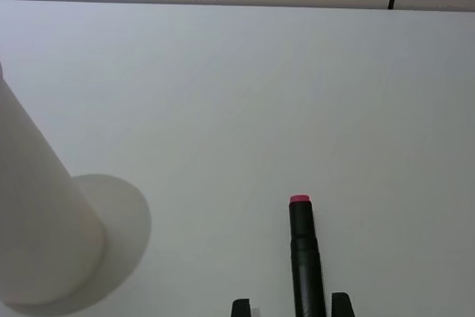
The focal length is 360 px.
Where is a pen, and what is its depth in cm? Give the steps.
Location: (305, 280)
Endpoints: (294, 291), (323, 288)
Apparent span = √((323 − 294)² + (291 − 288)²) = 29 px
Actual span ≈ 1.5 cm
Distance from the camera = focal length × actual span ÷ apparent span = 360 × 1.5 ÷ 29 = 18.6 cm
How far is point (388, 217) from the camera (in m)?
0.22
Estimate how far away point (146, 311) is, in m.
0.20
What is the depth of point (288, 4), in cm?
33.9
